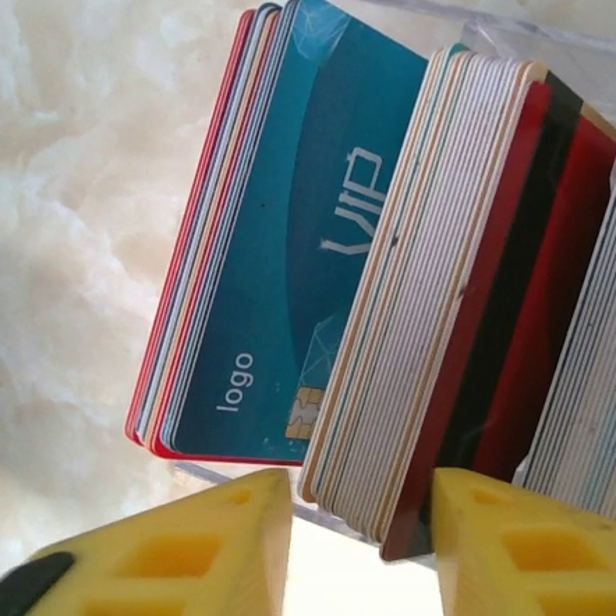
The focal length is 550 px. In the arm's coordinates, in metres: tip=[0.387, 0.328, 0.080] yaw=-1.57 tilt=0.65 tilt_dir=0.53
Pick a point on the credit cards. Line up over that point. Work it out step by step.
Credit cards: at (332, 268)
Spot straight below the gripper: (363, 494)
Error right in the image: about -0.009 m
Error up in the image: about 0.040 m
Image right, in the arm's axes = (cos(yaw), sin(yaw)) = (cos(-1.57), sin(-1.57)) = (0.001, -1.000)
Image up, in the arm's axes = (-sin(yaw), cos(yaw)) = (1.000, 0.001)
Move = error right * image right + error up * image up = -0.009 * (0.001, -1.000) + 0.040 * (1.000, 0.001) = (0.040, 0.009) m
Goal = tip + move = (0.387, 0.328) + (0.040, 0.009) = (0.427, 0.337) m
Distance to move = sqrt(0.040^2 + 0.009^2) = 0.041 m
Lined up before the move (within 0.02 m)? 0.041 >= 0.02, so no
